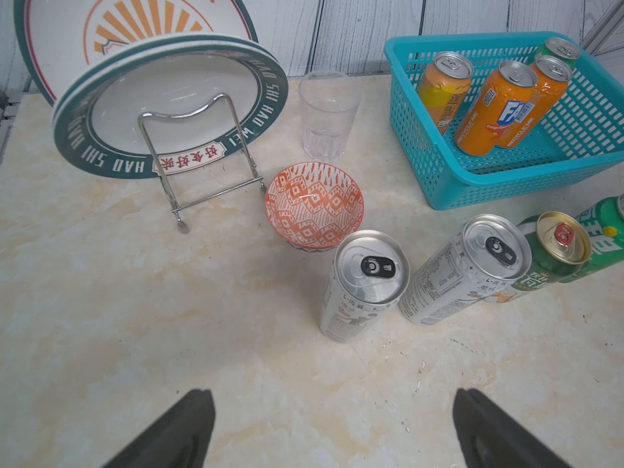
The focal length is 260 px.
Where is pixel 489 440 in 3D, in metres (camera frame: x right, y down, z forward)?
(0.049, 0.053, 0.067)

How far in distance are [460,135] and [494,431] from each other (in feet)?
1.48

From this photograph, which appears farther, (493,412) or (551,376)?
(551,376)

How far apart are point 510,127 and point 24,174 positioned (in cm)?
68.7

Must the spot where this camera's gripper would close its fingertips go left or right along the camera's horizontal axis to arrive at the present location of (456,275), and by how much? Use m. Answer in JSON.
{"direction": "right", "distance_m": 0.111}

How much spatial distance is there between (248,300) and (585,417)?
396mm

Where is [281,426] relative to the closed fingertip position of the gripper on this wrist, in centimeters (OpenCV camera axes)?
(-3.4, 11.9, 15.5)

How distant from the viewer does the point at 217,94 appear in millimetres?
256

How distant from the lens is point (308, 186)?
1.146ft

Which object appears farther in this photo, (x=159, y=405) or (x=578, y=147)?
(x=578, y=147)

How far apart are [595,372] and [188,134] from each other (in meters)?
0.53

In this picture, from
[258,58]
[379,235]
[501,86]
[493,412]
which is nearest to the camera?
[493,412]

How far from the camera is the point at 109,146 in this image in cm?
25.1

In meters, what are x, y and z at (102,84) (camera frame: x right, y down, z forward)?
(-0.124, -0.083, 0.168)

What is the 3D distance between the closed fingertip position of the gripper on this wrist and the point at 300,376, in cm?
19.6

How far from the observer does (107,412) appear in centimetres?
24.7

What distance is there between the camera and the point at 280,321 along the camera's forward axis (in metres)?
0.29

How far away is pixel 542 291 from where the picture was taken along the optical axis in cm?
32.9

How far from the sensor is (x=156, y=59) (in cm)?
16.6

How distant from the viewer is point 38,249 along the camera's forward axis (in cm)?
31.7

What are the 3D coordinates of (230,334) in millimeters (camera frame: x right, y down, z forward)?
(-87, 103, 284)

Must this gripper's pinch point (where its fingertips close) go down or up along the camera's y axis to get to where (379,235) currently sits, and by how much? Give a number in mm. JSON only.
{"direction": "up", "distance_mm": 54}

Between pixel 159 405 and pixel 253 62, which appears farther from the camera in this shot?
pixel 159 405

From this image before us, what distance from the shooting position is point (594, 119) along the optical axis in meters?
0.39

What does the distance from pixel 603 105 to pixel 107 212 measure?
0.72 m

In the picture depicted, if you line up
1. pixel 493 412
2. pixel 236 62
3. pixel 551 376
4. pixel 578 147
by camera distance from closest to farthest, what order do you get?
1. pixel 493 412
2. pixel 236 62
3. pixel 551 376
4. pixel 578 147

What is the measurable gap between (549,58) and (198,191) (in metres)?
0.53
